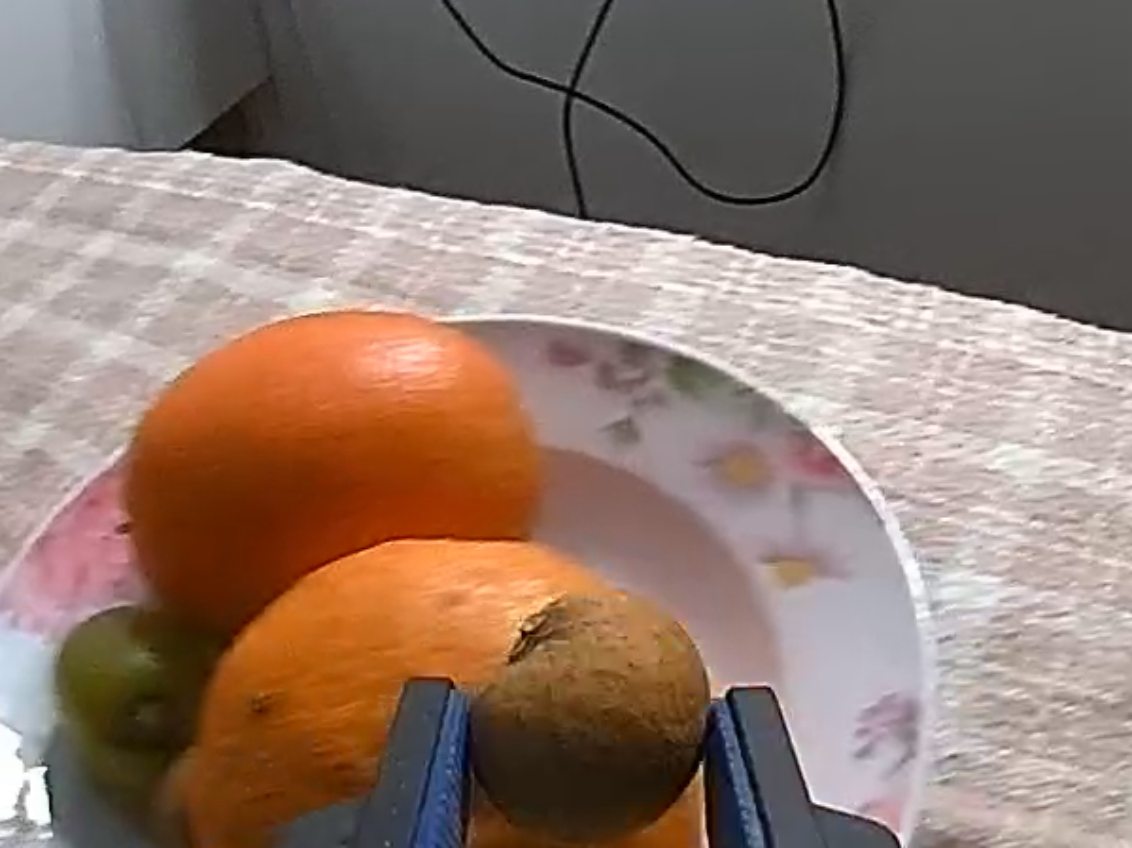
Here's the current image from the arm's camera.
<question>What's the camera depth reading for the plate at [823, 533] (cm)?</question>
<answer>Around 20cm.</answer>
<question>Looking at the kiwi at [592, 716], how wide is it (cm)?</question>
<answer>2cm wide.</answer>
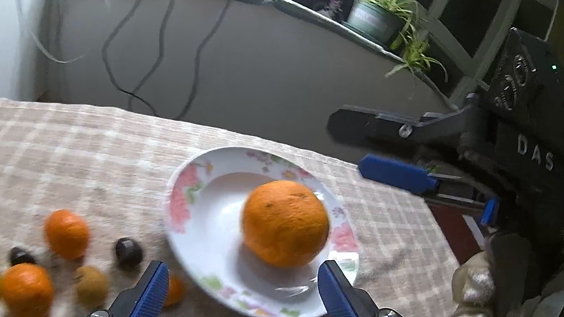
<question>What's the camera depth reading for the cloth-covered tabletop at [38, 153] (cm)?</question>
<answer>Around 20cm.</answer>
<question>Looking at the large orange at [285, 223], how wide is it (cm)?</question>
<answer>7cm wide.</answer>
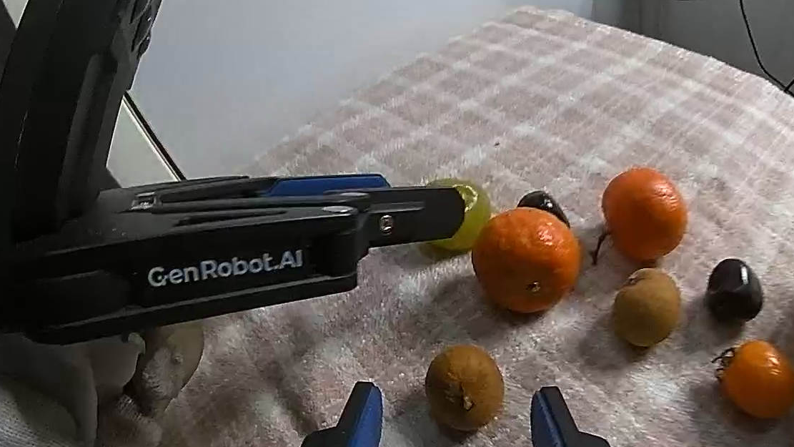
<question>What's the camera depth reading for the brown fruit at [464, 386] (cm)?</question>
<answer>Around 13cm.</answer>
